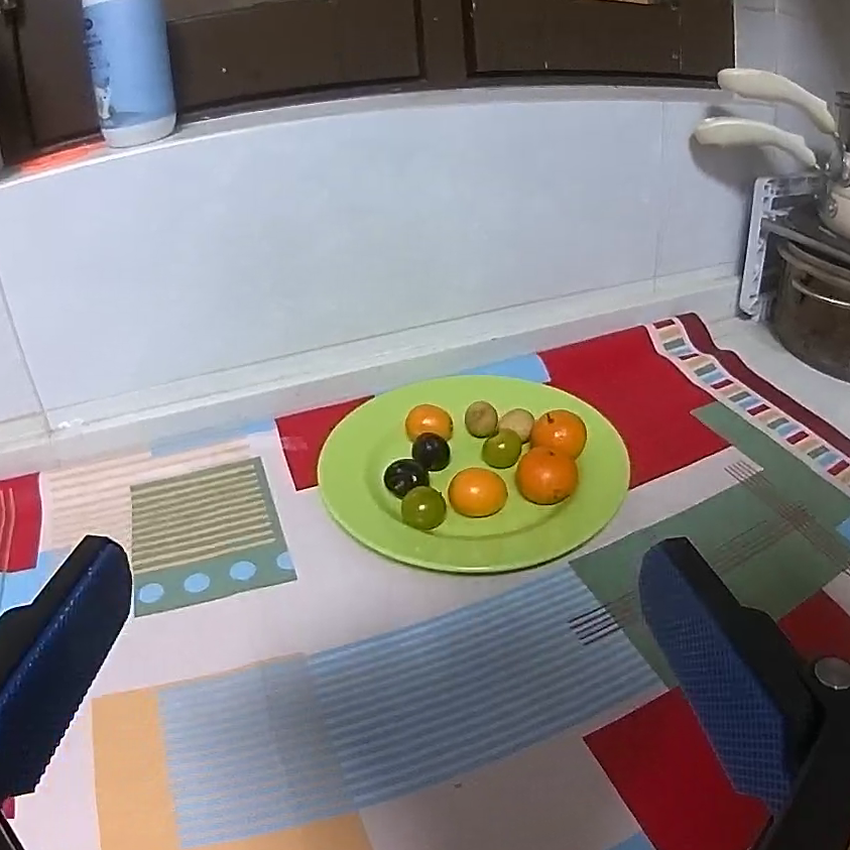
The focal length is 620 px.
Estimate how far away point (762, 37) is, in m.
0.533
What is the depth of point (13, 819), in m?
0.209
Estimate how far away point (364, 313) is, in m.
0.508
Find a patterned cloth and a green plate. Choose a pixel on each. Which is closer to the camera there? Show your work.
Patterned cloth: at (292, 771), depth ≈ 25.0 cm
Green plate: at (580, 538), depth ≈ 35.0 cm
Comparison: 25.0 < 35.0
Closer to the camera: patterned cloth
